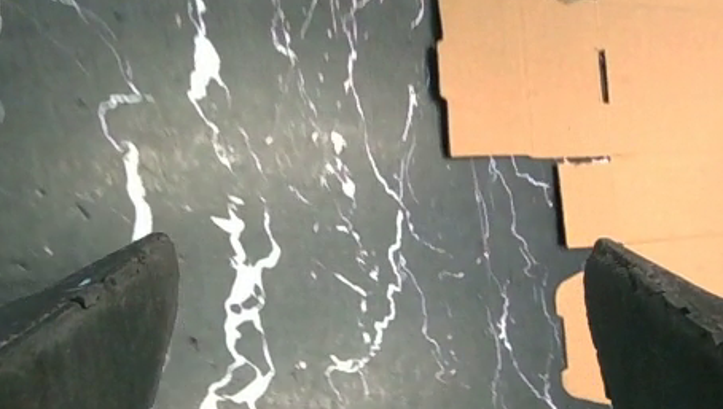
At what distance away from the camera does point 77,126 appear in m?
0.283

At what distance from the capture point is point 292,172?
314 mm

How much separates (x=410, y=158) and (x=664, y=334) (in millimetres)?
236

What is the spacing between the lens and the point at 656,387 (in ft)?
0.352

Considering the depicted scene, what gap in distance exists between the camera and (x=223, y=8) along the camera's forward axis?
0.306 metres

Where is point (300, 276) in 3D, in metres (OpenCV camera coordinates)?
(-0.027, 0.032, 0.313)

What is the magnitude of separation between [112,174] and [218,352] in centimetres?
8.7

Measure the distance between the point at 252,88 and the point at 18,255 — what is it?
116 mm

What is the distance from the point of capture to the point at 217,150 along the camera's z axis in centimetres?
30.2

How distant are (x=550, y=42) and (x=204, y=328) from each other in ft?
0.756

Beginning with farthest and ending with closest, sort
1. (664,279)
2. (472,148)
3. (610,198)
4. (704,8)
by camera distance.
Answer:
(704,8)
(610,198)
(472,148)
(664,279)

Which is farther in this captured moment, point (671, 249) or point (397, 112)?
point (671, 249)

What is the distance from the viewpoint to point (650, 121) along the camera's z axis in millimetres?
390

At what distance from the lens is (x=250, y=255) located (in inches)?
12.02

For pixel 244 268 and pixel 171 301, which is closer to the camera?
pixel 171 301

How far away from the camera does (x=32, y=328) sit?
0.303ft

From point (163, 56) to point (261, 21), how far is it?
0.047 metres

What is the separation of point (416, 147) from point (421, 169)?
0.011 meters

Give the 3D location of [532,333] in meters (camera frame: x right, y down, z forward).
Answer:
(0.088, 0.066, 0.355)

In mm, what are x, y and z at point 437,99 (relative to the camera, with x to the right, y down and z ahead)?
(38, -53, 343)

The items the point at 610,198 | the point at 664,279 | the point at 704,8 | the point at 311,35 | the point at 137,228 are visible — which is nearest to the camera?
the point at 664,279

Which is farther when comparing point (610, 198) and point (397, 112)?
point (610, 198)

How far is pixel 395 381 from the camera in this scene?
32.7 centimetres
